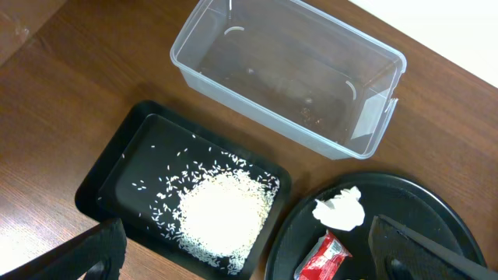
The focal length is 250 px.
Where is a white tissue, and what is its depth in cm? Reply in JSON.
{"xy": [339, 212], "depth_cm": 38.0}
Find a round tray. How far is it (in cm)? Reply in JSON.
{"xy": [394, 197], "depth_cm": 43.2}
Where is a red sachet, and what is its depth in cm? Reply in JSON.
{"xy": [319, 267], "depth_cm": 38.3}
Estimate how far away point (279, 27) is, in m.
0.446
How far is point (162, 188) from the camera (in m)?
0.397
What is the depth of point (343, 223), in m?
0.384
